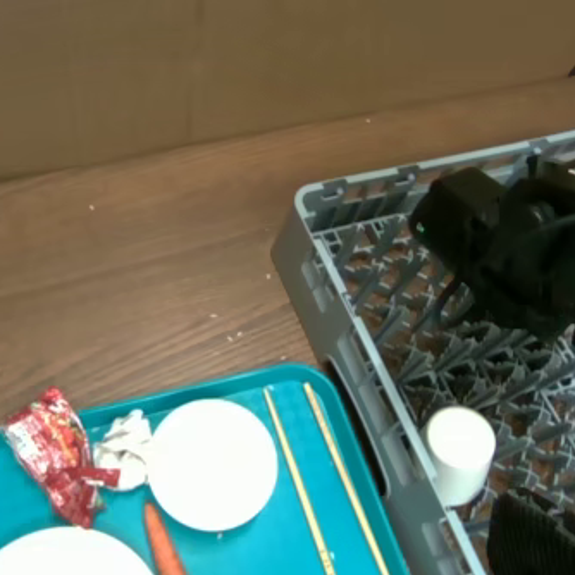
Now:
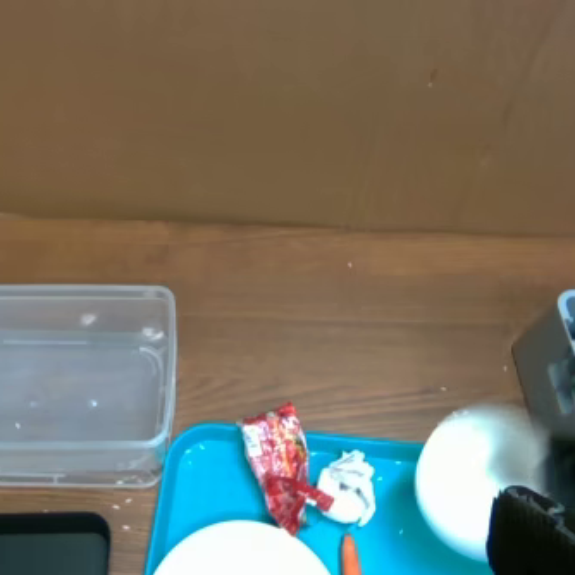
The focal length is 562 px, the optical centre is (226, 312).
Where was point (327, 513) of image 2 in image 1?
[118, 488]
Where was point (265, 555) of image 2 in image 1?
[67, 559]
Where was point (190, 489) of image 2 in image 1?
out of view
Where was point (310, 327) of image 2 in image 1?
[63, 291]
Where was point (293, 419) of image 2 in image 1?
[61, 401]
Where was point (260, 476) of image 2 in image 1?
[40, 474]
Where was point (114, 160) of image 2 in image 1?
out of view
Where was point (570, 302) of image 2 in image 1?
[306, 198]
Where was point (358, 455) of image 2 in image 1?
[137, 414]
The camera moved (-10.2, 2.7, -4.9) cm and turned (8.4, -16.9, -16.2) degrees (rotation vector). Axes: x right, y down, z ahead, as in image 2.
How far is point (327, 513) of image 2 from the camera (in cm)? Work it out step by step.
Match in image 1: (118, 488)
Lens distortion: small
With the camera's turn undone = (118, 488) rotated by (-8.4, 16.9, 16.2) degrees = (224, 561)
Disparity in x = 224 − 327 = -103 px
Pixels from centre = 224 − 226 = -2 px
Depth = (focal length × move right − pixels from centre × move ahead) ÷ disparity = (562 × (-10.2) − (-2) × (-4.9)) ÷ (-103) = (-5732.4 − 9.8) ÷ (-103) = -5742.2 ÷ (-103) = 55.7 cm
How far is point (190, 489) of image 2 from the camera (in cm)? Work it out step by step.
Match in image 1: out of view, so can't triangulate
Estimated depth ≈ 58.5 cm
